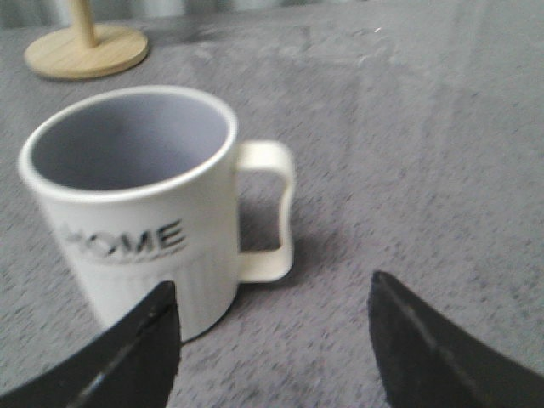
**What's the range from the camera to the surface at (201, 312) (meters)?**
Approximately 0.199 m

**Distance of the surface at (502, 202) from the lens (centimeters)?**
Approximately 28.1 cm

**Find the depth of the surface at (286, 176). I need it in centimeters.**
Approximately 17.8 cm

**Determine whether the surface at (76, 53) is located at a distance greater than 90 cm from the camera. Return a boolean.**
False

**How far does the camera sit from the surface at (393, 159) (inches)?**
Approximately 12.6 in

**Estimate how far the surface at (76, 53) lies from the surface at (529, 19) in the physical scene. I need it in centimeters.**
Approximately 57.9 cm

